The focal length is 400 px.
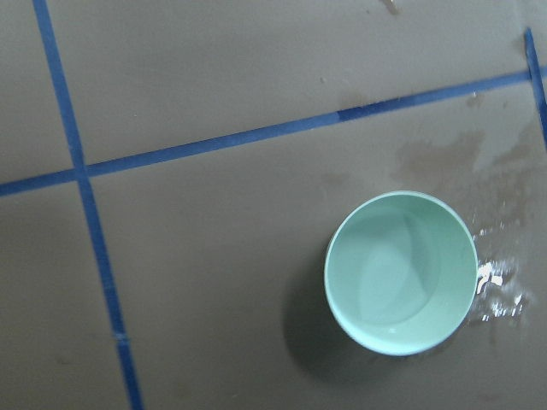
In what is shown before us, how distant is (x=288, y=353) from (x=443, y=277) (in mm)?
145

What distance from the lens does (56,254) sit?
30.8 centimetres

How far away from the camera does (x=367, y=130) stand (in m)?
0.336

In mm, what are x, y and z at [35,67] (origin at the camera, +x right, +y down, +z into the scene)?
(-184, -109, 306)

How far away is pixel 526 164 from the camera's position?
354 mm

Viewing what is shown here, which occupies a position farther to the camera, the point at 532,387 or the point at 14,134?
the point at 532,387

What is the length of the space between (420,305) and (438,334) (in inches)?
1.23

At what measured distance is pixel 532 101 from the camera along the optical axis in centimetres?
35.5

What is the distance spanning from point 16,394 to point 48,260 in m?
0.106

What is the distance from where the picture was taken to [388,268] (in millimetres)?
335

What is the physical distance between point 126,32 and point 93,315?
0.225 meters

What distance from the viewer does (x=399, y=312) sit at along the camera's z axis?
1.099ft

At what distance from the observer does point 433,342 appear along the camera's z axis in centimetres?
30.4

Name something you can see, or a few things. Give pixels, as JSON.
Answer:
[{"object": "water", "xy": [402, 277]}]

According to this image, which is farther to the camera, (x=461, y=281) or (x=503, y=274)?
(x=503, y=274)

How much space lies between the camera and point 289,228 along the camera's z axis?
0.329 m

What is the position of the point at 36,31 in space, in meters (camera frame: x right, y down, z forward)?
(-0.183, -0.136, 0.305)
